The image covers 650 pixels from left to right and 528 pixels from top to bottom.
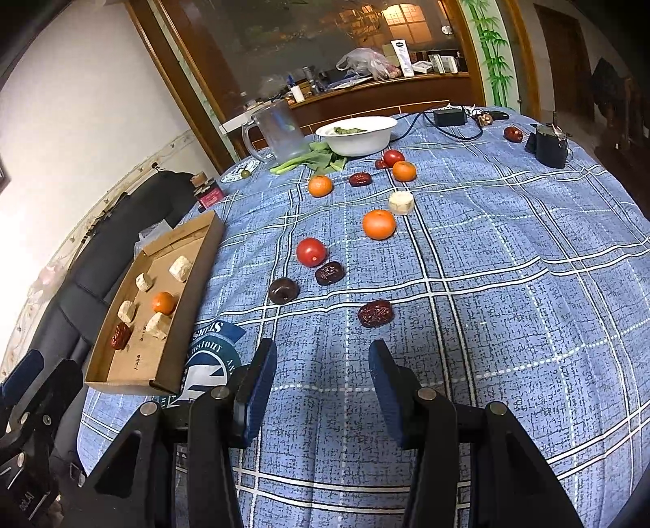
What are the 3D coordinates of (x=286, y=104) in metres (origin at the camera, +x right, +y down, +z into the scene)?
(-0.070, -0.355, 0.409)

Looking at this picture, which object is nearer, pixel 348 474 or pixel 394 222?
pixel 348 474

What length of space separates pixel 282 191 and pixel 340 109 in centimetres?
69.1

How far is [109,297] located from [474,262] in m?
1.269

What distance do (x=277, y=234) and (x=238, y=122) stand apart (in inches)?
41.39

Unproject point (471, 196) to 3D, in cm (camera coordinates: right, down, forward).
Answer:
(17.9, -10.0, 24.6)

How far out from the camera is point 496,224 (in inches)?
7.94

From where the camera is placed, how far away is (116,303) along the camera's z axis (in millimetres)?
327

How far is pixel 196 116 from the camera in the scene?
1142 mm

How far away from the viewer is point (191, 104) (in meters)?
1.087

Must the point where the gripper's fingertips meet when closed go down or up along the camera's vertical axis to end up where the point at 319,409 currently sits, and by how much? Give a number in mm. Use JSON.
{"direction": "down", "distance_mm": 53}

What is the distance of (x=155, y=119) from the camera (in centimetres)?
111.1

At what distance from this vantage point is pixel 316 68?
859 millimetres

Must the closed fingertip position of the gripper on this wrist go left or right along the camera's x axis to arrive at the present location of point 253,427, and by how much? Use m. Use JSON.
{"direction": "left", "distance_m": 0.024}

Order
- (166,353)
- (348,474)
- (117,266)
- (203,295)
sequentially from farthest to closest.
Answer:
(117,266)
(203,295)
(166,353)
(348,474)

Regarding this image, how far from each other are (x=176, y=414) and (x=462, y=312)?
187 mm

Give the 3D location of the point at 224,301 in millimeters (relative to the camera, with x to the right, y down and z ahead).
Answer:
(-114, 25, 278)

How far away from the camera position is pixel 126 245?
930 mm

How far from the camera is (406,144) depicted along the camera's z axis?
39.3 centimetres

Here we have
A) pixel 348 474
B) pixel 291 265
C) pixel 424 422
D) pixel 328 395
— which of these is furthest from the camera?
pixel 291 265

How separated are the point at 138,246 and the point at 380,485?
934 millimetres

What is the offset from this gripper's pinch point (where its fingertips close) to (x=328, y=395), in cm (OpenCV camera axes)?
(0.4, 4.5, 3.3)

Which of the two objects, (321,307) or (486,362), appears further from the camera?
(321,307)

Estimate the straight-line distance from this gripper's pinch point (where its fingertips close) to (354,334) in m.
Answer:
0.065

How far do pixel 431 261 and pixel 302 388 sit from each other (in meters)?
0.152

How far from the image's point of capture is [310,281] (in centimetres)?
24.5

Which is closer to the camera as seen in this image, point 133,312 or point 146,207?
point 133,312
